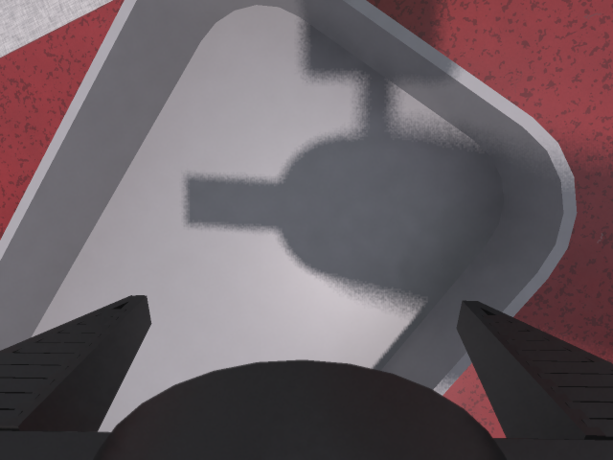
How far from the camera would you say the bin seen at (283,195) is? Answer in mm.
The camera is 202mm from the bin seen at (283,195).
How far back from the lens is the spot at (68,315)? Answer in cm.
Approximately 23.0cm.
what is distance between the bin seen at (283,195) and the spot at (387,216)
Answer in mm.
Somewhere around 56mm.
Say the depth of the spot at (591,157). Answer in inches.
I'd say 7.2in.
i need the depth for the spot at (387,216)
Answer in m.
Roughly 0.196m.
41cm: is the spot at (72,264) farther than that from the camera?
nope
